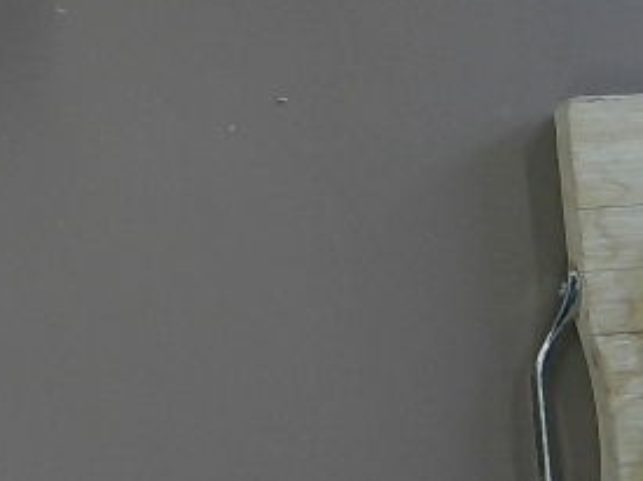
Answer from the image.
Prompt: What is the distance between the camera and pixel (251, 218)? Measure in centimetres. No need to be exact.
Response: 40 centimetres from the camera.

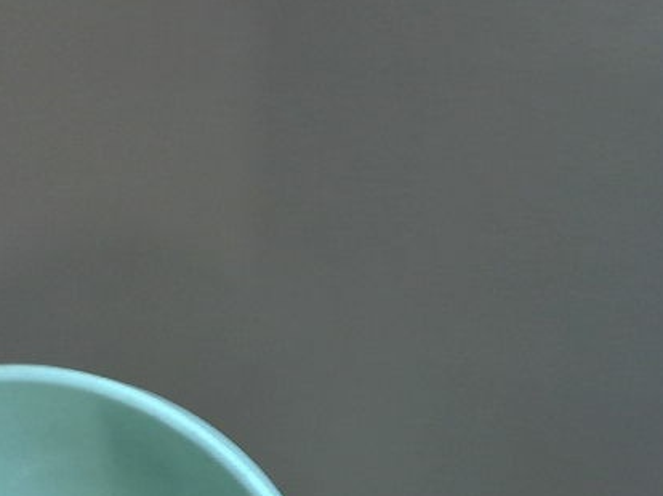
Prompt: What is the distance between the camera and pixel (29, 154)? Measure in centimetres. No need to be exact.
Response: 23 centimetres from the camera.

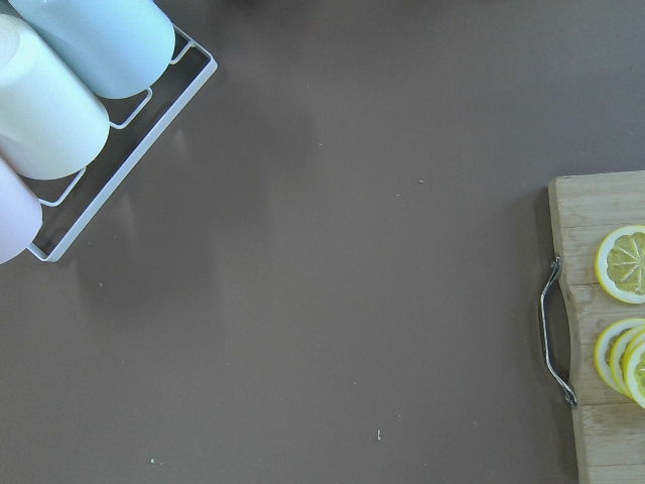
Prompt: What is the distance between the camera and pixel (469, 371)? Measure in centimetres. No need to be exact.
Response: 37 centimetres from the camera.

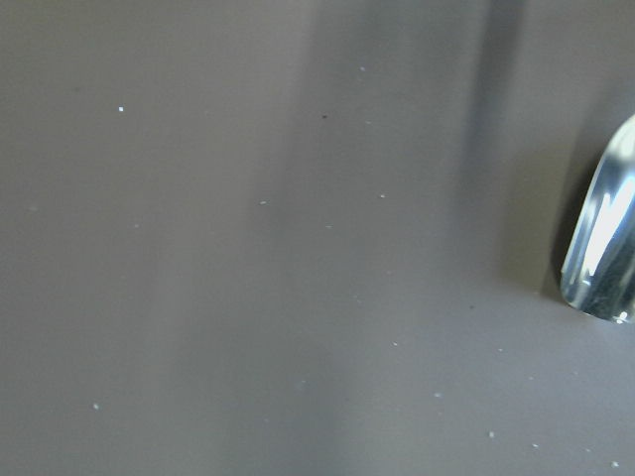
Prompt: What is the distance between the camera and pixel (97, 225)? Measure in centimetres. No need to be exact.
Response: 33 centimetres from the camera.

